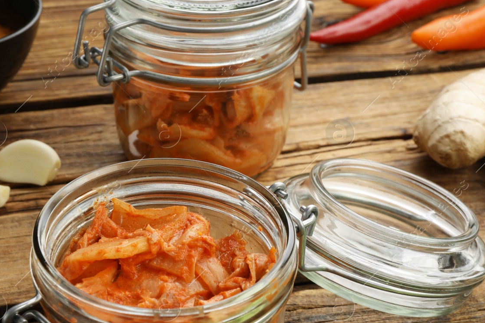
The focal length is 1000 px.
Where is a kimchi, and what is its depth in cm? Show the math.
Position in the image: (159, 258)
Opposite edges: (68, 252), (270, 266)
Apparent size = √((270 − 68)² + (266 − 252)²) = 202 px
True size ≈ 7.0 cm
Distance = focal length × true size / apparent size = 1000 × 7.0 / 202 = 34.7 cm
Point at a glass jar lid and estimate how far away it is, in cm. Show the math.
Position in the image: (387, 238)
Opposite edges: (286, 186), (479, 282)
Apparent size = √((479 − 286)² + (282 − 186)²) = 216 px
True size ≈ 8.4 cm
Distance = focal length × true size / apparent size = 1000 × 8.4 / 216 = 38.9 cm
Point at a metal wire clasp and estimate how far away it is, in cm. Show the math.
Position in the image: (300, 226)
Opposite edges: (281, 182), (317, 271)
Apparent size = √((317 − 281)² + (271 − 182)²) = 96 px
True size ≈ 3.5 cm
Distance = focal length × true size / apparent size = 1000 × 3.5 / 96 = 36.5 cm
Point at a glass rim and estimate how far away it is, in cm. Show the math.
Position in the image: (159, 312)
Opposite edges: (34, 243), (294, 245)
Apparent size = √((294 − 34)² + (245 − 243)²) = 260 px
True size ≈ 8.5 cm
Distance = focal length × true size / apparent size = 1000 × 8.5 / 260 = 32.7 cm
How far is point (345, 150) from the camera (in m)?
0.504
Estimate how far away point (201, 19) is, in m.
0.405
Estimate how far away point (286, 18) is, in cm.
43.4
